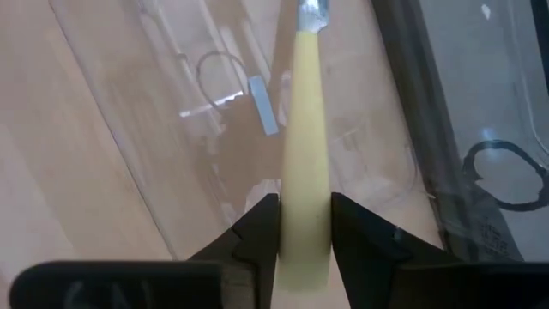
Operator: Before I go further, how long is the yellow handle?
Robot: approx. 10 centimetres
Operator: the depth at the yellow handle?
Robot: approx. 10 centimetres
